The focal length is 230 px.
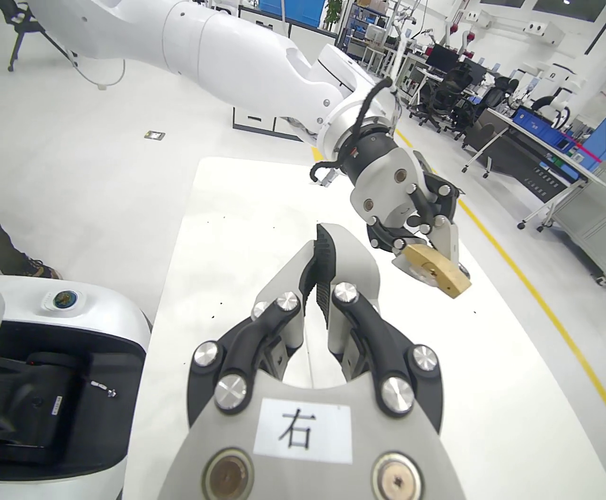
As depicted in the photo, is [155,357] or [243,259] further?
[243,259]

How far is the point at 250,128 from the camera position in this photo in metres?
2.249

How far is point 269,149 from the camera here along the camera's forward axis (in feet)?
6.787

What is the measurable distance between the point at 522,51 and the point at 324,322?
25.323 feet

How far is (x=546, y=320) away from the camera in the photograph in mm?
1489

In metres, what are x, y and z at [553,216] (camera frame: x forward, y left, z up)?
(2.428, -2.800, 0.250)

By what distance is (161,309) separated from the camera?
0.288 m

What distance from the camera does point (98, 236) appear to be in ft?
3.624

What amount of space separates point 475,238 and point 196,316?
2.362 m

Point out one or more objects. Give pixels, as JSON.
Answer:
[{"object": "padlock", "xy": [437, 275]}]

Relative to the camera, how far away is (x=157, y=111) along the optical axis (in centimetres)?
215.3

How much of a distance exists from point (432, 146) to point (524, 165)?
1306 mm

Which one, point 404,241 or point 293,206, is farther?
point 293,206

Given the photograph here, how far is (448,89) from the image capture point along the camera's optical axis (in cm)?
397.2

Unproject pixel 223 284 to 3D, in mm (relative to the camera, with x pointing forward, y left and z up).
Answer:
(331, 127, -69)

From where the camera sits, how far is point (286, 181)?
1.771 ft

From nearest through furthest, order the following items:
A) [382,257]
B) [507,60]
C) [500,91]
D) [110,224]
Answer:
[382,257], [110,224], [500,91], [507,60]

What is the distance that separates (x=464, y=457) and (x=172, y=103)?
125.18 inches
